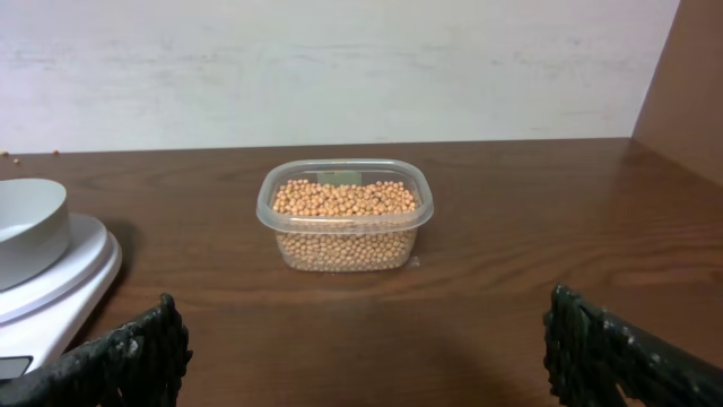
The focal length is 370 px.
(1) Would the centre of the photo get closer to the bowl at (34, 208) if the bowl at (34, 208) were nudged slightly rightward?
(A) yes
(B) no
Solution: A
(2) If you were moving the bowl at (34, 208) instead, would you move it left or right, as the camera sees it, to put it dead centre?
(A) right
(B) left
Solution: A
